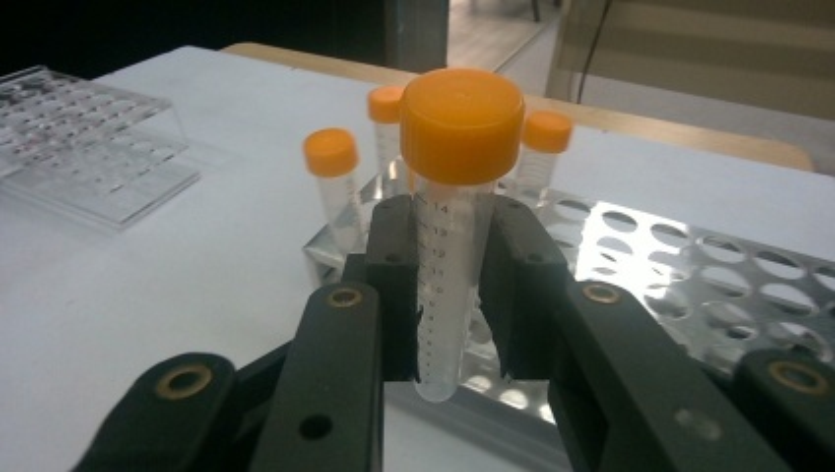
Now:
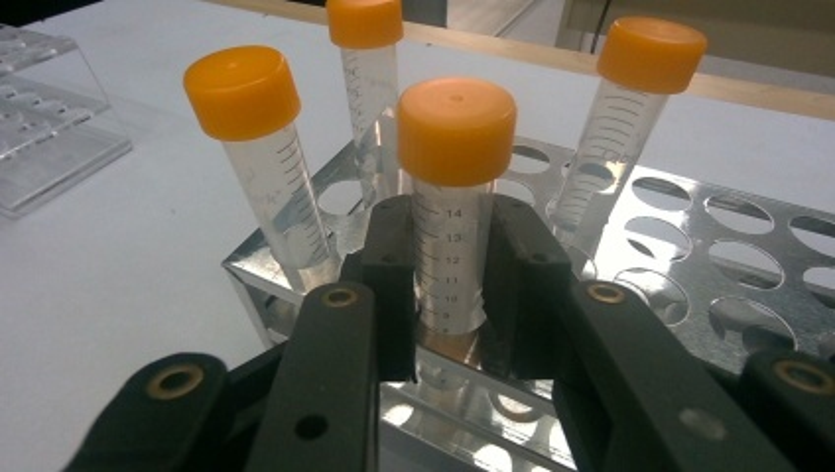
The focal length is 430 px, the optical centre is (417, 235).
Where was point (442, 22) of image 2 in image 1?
[443, 63]
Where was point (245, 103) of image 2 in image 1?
[335, 158]
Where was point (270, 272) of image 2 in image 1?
[333, 252]
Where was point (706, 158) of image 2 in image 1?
[642, 186]
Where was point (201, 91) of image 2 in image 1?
[314, 153]
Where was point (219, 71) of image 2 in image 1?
[321, 143]
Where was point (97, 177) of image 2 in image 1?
[176, 200]
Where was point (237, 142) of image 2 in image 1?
[327, 177]
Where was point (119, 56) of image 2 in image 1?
[178, 103]
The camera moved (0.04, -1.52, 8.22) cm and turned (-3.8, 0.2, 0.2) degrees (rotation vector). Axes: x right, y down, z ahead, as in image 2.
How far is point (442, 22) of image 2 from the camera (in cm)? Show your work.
In image 1: (443, 63)
Lens distortion: small
With the camera's turn undone = (443, 63) rotated by (3.8, -0.2, -0.2) degrees = (442, 29)
Shift in y = 29 - 22 = 7 px, too small to triangulate
Estimated depth ~ 198.9 cm
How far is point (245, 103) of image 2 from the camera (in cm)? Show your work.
In image 1: (335, 158)
Lens distortion: small
With the camera's turn undone = (335, 158) rotated by (3.8, -0.2, -0.2) degrees = (332, 128)
Shift in x = 332 - 245 = 87 px
Pixels from centre = 332 - 417 = -85 px
Depth = (focal length * move right - pixels from centre * move ahead) / shift = (430 * 0.04 - (-85) * 8.22) / 87 = (17.2 - (-698.7)) / 87 = 715.9 / 87 = 8.2 cm
